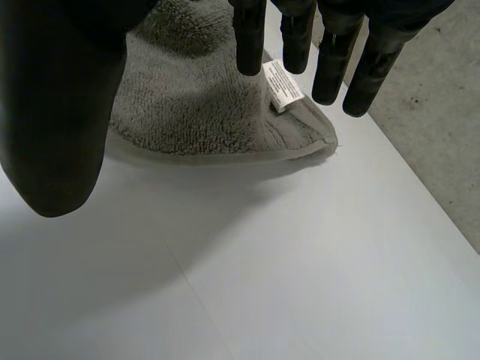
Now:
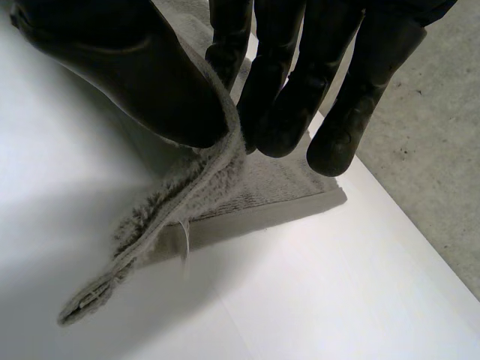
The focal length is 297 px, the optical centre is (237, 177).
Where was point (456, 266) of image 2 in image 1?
[459, 221]
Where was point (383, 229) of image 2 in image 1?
[385, 186]
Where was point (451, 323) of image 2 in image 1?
[447, 281]
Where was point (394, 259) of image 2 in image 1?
[394, 219]
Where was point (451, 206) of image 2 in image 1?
[461, 160]
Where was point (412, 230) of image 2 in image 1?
[416, 186]
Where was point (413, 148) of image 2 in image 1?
[425, 97]
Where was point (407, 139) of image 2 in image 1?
[419, 86]
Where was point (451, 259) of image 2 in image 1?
[455, 215]
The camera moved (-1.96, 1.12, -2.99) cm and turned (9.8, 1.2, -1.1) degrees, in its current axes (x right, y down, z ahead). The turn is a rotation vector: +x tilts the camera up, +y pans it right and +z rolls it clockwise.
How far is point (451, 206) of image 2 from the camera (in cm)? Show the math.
Same point in image 1: (461, 160)
Lens distortion: small
Corrected for the turn = (461, 160) rotated by (-9.8, -1.2, 1.1) degrees = (452, 215)
Disparity in y = 215 - 206 = 9 px, too small to triangulate
Estimated depth ≈ 54.8 cm
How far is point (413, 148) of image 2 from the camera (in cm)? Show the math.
Same point in image 1: (425, 97)
Lens distortion: small
Corrected for the turn = (425, 97) rotated by (-9.8, -1.2, 1.1) degrees = (412, 154)
Disparity in y = 154 - 148 = 6 px, too small to triangulate
Estimated depth ≈ 57.6 cm
